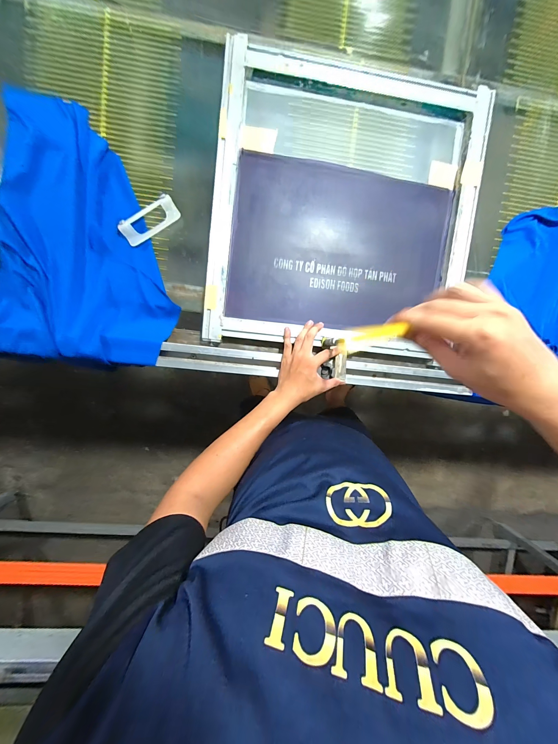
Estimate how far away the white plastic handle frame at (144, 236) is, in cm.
51.2
